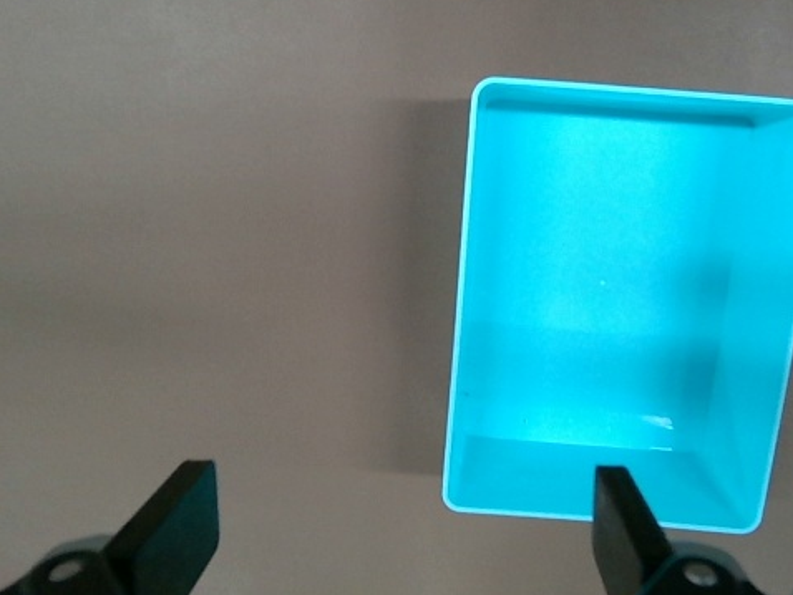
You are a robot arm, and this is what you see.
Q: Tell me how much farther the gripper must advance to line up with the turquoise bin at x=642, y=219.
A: 0.376 meters
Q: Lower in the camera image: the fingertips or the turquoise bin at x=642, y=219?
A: the fingertips
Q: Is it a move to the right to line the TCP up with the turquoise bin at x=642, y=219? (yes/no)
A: yes
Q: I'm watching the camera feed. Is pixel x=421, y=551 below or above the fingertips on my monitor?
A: below
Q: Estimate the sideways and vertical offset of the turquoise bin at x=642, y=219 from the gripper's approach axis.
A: 0.172 meters to the right; 0.036 meters up
